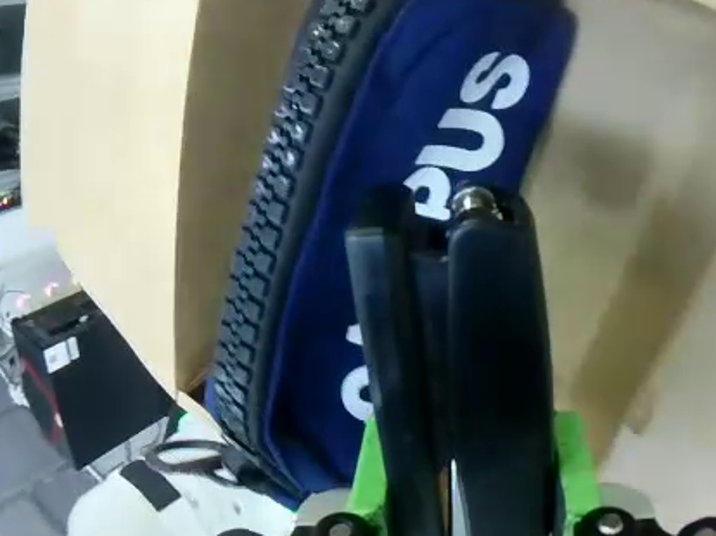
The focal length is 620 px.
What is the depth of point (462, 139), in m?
0.209
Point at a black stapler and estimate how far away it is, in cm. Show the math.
Position in the image: (469, 369)
Endpoints: (376, 421), (553, 396)
Size in the image = sqrt((553 - 376)**2 + (421 - 396)**2) = 179 px
Real size ~ 3.4 cm
Distance = focal length * real size / size in the image = 620 * 3.4 / 179 = 11.8 cm
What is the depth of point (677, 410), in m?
0.247
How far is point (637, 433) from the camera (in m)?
0.260
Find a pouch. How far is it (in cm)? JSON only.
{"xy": [410, 127], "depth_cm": 18.6}
